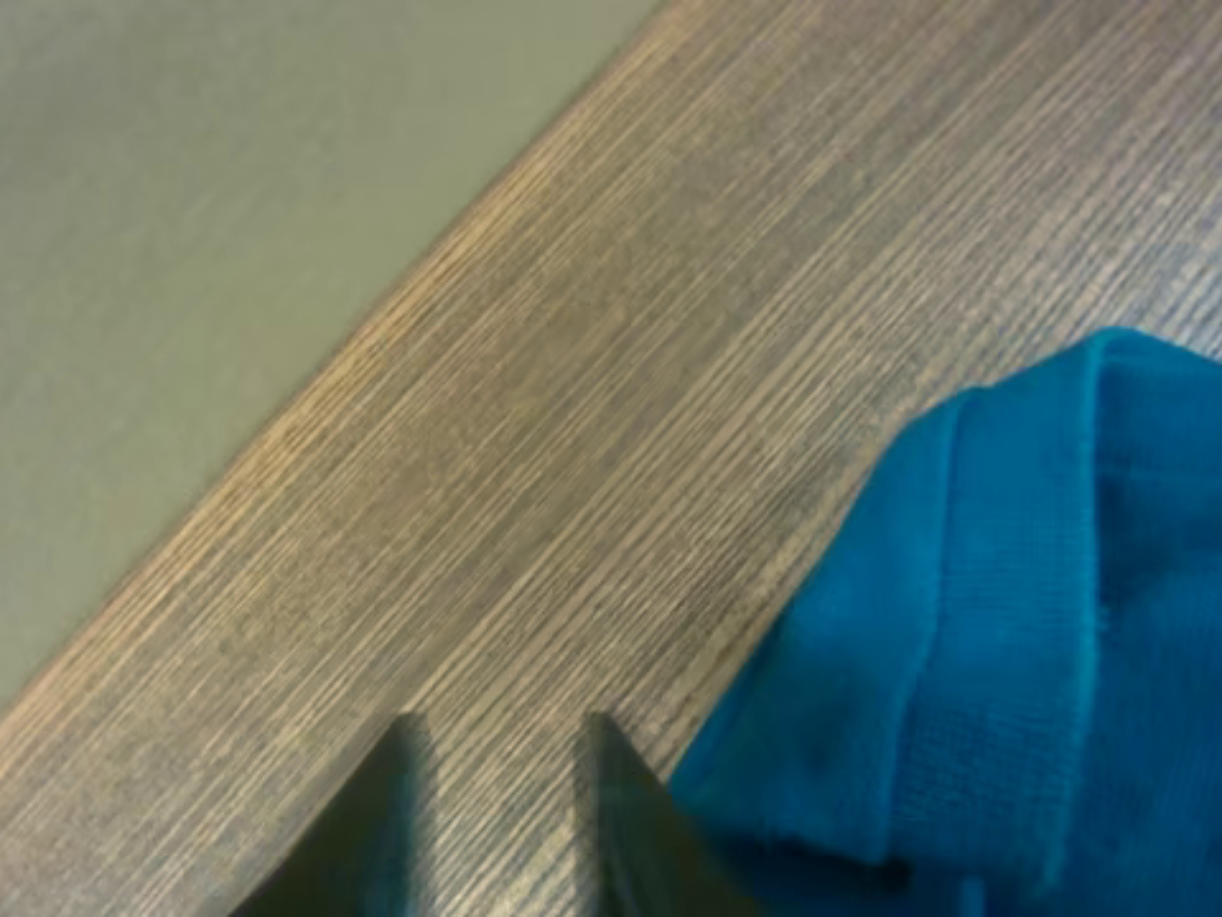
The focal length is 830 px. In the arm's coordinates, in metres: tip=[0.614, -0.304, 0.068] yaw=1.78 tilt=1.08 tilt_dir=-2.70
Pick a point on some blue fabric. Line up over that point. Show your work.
Blue fabric: pixel (1111, 487)
Where the gripper would land: (655, 839)
Offset right in the image ~ 0.086 m
Offset up in the image ~ 0.050 m
Image right, in the arm's axes = (cos(yaw), sin(yaw)) = (cos(1.78), sin(1.78)) = (-0.208, 0.978)
Image up, in the arm's axes = (-sin(yaw), cos(yaw)) = (-0.978, -0.208)
Move = offset right * image right + offset up * image up = 0.086 * (-0.208, 0.978) + 0.050 * (-0.978, -0.208) = (-0.067, 0.074) m
New position = tip + move = (0.614, -0.304) + (-0.067, 0.074) = (0.547, -0.230) m
Distance to move = sqrt((-0.067)**2 + 0.074**2) = 0.100 m
Lined up before moving (within 0.02 m)? 0.100 >= 0.02, so no
